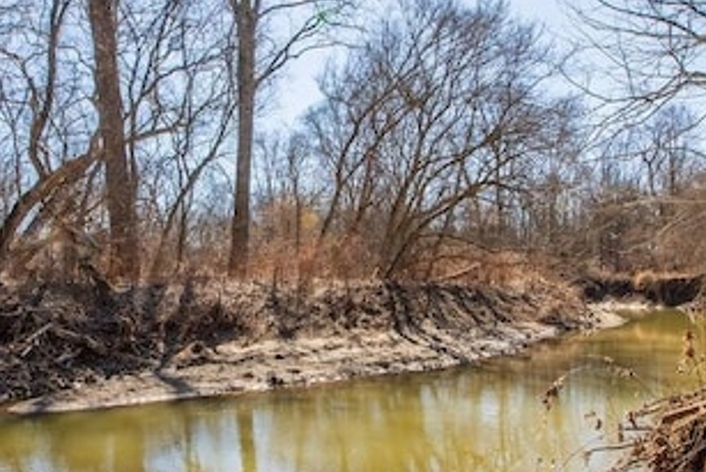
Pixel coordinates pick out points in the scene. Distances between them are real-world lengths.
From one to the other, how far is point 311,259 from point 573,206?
49.9 feet

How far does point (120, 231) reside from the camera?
15.4 metres

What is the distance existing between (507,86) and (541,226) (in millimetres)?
9804

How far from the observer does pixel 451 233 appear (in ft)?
69.2

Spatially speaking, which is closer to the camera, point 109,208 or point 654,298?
point 109,208

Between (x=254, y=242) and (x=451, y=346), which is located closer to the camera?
(x=451, y=346)

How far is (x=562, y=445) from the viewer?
25.8ft

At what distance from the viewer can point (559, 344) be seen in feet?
61.0

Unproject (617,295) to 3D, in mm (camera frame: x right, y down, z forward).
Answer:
(12032, 2823, 33988)

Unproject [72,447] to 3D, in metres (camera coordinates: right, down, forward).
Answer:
(-3.05, 2.30, 7.57)

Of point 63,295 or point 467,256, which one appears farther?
point 467,256

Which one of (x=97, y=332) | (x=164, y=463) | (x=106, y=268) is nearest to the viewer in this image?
(x=164, y=463)

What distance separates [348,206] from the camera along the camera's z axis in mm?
23160

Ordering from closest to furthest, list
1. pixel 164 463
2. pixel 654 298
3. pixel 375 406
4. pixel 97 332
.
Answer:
pixel 164 463, pixel 375 406, pixel 97 332, pixel 654 298

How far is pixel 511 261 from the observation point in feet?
76.2

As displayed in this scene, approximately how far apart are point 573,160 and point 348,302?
29.7ft

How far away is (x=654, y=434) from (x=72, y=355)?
29.1 feet

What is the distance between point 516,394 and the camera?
37.1 ft

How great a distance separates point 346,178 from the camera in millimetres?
21869

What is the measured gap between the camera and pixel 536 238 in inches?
1063

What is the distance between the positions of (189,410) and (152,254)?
860cm

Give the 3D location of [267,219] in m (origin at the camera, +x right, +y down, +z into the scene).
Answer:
(-3.86, -0.67, 32.59)

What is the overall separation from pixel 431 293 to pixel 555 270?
8.86m
